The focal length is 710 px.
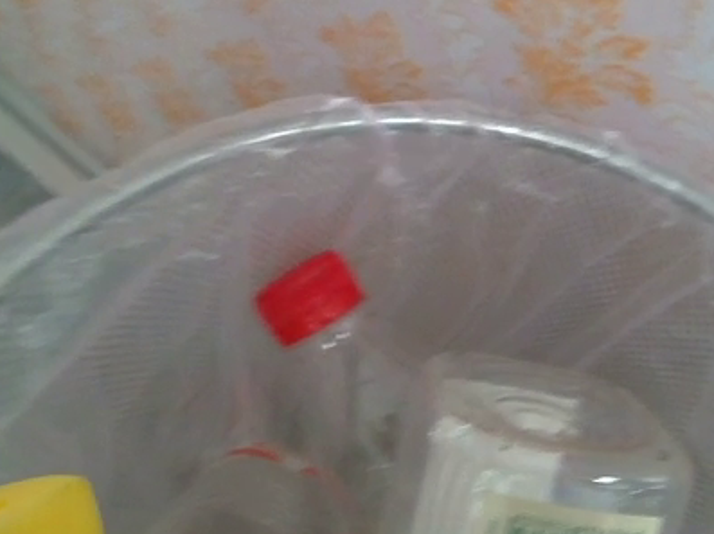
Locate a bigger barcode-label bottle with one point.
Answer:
(540, 531)

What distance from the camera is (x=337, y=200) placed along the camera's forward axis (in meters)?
0.210

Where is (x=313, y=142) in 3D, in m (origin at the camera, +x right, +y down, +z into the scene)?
(-0.011, -0.034, 0.193)

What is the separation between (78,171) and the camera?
53.0cm

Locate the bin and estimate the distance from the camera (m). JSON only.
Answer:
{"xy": [621, 162], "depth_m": 0.199}

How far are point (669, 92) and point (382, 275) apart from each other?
11.0 cm

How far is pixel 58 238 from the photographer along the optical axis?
166 mm

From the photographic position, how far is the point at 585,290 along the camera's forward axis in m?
0.233

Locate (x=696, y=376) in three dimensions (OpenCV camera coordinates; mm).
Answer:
(115, 37, 227)

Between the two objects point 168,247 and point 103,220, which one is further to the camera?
point 168,247

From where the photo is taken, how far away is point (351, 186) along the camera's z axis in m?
0.208

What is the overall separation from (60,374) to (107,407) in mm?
28

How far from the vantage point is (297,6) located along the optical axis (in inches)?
11.61

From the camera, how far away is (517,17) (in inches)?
8.72

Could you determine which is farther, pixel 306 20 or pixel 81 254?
pixel 306 20

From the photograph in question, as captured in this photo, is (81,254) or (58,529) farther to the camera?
(81,254)

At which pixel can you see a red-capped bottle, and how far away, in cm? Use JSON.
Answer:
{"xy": [310, 302], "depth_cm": 22.3}

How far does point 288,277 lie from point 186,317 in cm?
3.2

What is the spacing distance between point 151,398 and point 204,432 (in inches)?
1.76

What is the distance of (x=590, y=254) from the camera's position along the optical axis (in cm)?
22.2
